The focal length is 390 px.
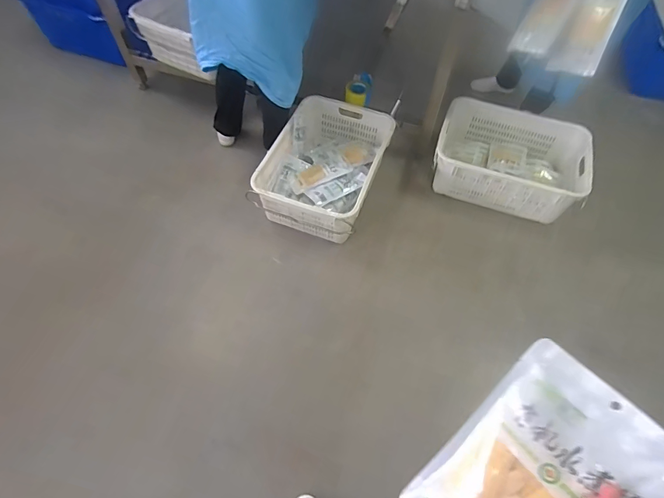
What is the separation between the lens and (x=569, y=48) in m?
1.321

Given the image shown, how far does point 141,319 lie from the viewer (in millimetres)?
1519

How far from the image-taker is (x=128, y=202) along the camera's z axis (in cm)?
168.1

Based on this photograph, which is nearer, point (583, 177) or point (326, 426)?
point (326, 426)

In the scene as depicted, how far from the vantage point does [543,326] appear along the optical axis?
1.546 meters

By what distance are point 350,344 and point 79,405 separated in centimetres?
99.7

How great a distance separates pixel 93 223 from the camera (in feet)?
5.512

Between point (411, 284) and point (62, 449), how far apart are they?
1.350 meters

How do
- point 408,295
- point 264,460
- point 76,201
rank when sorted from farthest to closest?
1. point 76,201
2. point 408,295
3. point 264,460

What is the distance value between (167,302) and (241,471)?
72.1cm

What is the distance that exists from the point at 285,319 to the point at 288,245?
0.357 m

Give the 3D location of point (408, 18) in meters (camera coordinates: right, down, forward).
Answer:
(0.430, -1.300, 2.220)

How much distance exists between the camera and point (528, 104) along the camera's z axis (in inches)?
80.34

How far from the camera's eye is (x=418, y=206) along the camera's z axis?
1751 mm

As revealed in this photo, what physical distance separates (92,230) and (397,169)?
1358 mm

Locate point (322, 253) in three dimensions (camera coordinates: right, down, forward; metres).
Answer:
(-0.035, 0.019, 1.525)

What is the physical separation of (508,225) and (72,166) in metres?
1.865

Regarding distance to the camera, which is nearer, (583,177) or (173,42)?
(583,177)

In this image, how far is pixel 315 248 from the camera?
1.541 m

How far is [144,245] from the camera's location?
1.583 meters

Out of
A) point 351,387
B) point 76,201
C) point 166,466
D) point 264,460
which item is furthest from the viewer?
point 76,201

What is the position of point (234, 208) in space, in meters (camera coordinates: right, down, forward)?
(-0.399, -0.165, 1.603)
